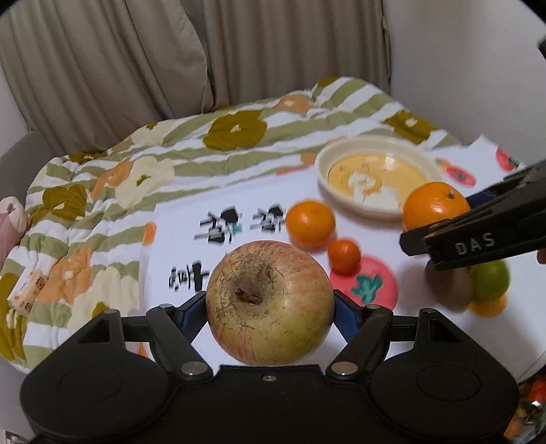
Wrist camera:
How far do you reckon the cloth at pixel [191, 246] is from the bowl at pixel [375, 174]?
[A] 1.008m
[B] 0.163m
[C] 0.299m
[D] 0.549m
C
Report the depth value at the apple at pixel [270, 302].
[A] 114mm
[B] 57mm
A
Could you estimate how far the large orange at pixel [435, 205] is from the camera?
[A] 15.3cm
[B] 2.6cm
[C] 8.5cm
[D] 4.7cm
A
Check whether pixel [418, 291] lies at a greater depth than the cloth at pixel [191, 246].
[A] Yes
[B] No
B
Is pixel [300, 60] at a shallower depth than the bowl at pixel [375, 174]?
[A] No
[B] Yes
A
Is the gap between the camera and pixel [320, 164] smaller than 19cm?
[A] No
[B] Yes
A
